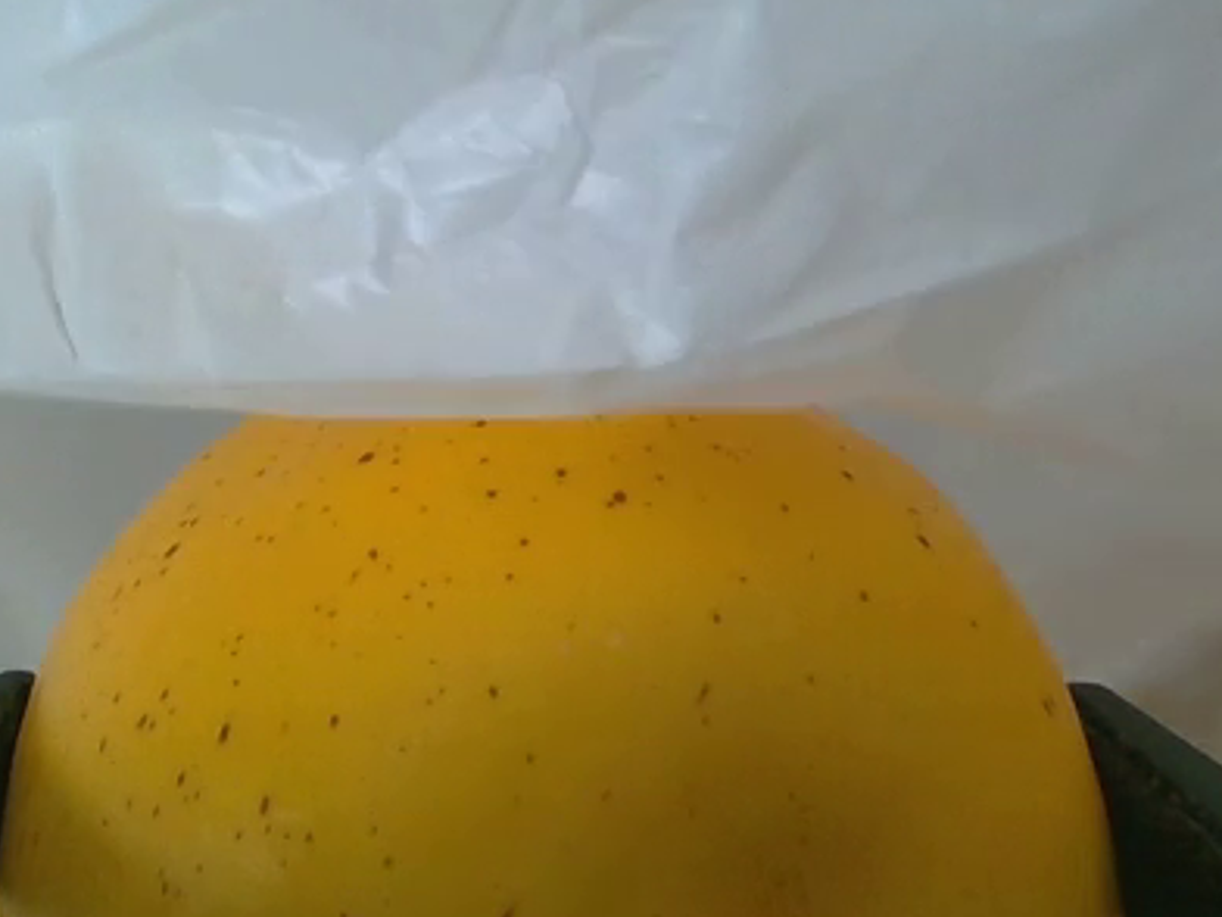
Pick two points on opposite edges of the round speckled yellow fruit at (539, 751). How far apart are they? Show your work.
Real size ≈ 7.0 cm
Edges: (20, 751), (1086, 751)
Size in the image = 1086 − 20 = 1066 px
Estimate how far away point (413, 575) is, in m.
0.074
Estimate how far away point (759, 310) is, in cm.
19.3
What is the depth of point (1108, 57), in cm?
19.0
